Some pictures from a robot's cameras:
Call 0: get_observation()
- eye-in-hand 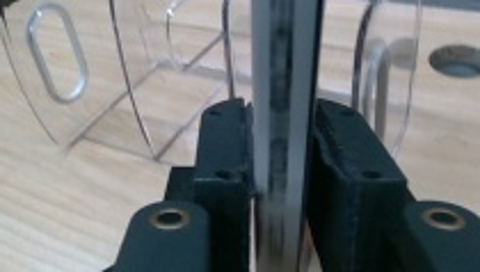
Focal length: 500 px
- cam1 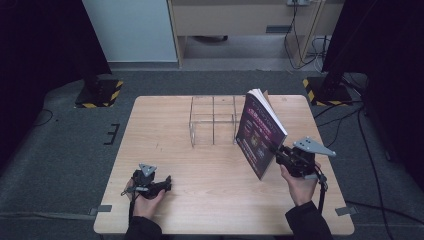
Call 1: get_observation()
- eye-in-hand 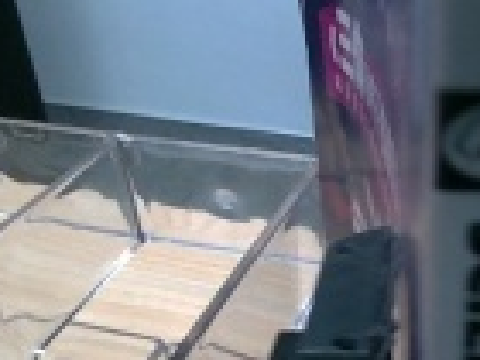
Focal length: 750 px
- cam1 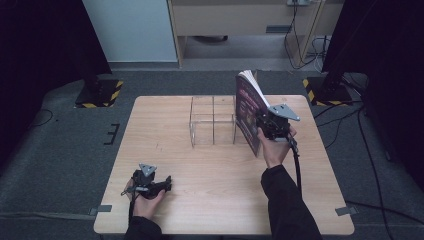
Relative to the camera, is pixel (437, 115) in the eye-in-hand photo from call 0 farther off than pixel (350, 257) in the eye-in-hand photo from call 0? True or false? True
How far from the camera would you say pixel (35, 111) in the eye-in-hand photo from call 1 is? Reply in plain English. The distance between the lens and pixel (35, 111) in the eye-in-hand photo from call 1 is 177.5 centimeters.
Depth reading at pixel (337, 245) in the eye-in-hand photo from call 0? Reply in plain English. As far as I can tell, pixel (337, 245) in the eye-in-hand photo from call 0 is 8.1 centimeters from the camera.
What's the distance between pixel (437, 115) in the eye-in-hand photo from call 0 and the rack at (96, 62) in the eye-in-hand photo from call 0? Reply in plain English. The estimated distance from the rack at (96, 62) in the eye-in-hand photo from call 0 to pixel (437, 115) in the eye-in-hand photo from call 0 is 27.1 centimeters.
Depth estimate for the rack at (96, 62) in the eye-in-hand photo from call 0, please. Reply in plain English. From where the picture was taken, the rack at (96, 62) in the eye-in-hand photo from call 0 is about 40.7 centimeters away.
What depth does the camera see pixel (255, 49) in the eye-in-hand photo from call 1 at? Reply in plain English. The camera sees pixel (255, 49) in the eye-in-hand photo from call 1 at a depth of 172.5 centimeters.
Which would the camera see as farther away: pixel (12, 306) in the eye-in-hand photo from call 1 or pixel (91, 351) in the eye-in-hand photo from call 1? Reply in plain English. Of pixel (12, 306) in the eye-in-hand photo from call 1 and pixel (91, 351) in the eye-in-hand photo from call 1, the one with the larger depth is pixel (91, 351) in the eye-in-hand photo from call 1.
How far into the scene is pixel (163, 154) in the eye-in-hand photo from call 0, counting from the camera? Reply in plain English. From the lens, pixel (163, 154) in the eye-in-hand photo from call 0 is about 37.7 centimeters away.
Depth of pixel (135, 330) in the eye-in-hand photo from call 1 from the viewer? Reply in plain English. Pixel (135, 330) in the eye-in-hand photo from call 1 sits 40.7 centimeters from the camera.
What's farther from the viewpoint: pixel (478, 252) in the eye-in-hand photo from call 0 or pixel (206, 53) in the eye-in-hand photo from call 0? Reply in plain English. Measured from the camera, the farther of pixel (478, 252) in the eye-in-hand photo from call 0 and pixel (206, 53) in the eye-in-hand photo from call 0 is pixel (206, 53) in the eye-in-hand photo from call 0.
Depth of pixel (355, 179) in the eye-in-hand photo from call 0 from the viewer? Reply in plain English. Pixel (355, 179) in the eye-in-hand photo from call 0 lies at roughly 7.5 centimeters from the camera.
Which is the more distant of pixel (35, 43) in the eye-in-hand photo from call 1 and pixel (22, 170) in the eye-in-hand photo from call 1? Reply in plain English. Between pixel (35, 43) in the eye-in-hand photo from call 1 and pixel (22, 170) in the eye-in-hand photo from call 1, the more distant from the lens is pixel (35, 43) in the eye-in-hand photo from call 1.
